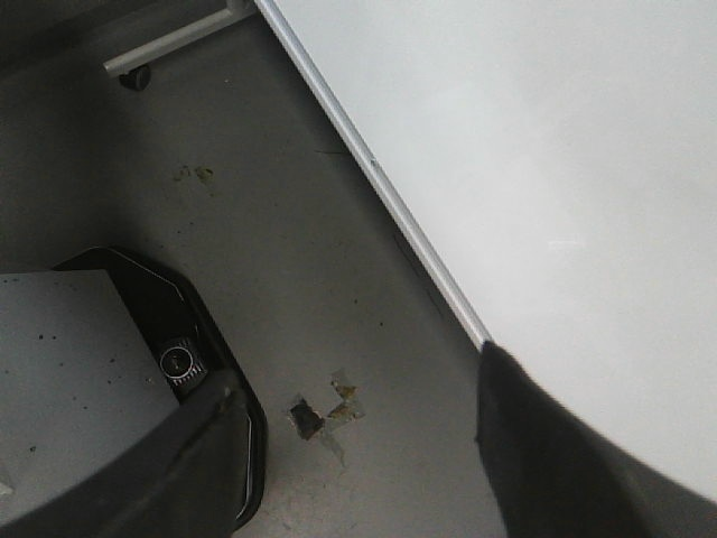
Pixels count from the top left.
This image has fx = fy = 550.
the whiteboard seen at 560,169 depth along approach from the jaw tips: 22.7 cm
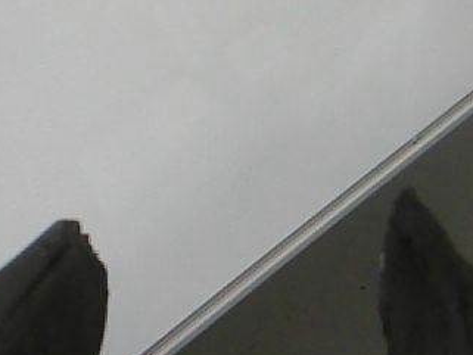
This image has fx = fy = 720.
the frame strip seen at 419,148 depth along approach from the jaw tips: 34.6 cm
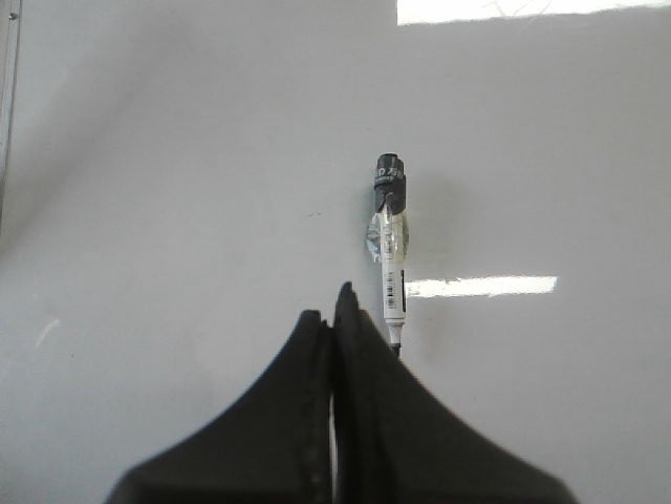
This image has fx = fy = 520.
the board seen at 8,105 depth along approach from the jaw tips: 30.0 cm
